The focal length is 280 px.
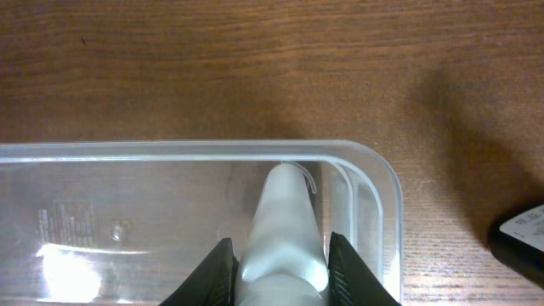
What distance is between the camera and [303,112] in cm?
18.5

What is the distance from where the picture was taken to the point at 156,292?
0.204 m

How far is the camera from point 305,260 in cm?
7.8

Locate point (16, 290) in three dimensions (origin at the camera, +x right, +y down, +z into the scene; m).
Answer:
(-0.197, 0.108, 0.214)

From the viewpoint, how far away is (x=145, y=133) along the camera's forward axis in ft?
0.641

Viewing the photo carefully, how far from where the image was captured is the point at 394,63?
0.583 feet

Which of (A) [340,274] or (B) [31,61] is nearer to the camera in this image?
(A) [340,274]

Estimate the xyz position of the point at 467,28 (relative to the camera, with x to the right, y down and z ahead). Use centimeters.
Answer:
(12.5, -7.8, 17.2)

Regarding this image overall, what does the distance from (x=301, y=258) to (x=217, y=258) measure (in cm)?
2.4

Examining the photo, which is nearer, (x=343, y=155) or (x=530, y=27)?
(x=343, y=155)

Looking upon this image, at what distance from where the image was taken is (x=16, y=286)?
21.4cm

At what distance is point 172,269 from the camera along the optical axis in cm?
20.1

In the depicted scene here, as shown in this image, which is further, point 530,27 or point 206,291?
point 530,27

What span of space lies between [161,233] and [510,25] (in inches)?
10.55

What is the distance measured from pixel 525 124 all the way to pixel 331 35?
0.445 feet

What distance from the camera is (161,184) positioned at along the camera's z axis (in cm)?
19.7

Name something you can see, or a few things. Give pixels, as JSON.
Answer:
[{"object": "bottle", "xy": [285, 216]}]

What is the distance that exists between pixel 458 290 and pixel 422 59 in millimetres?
157
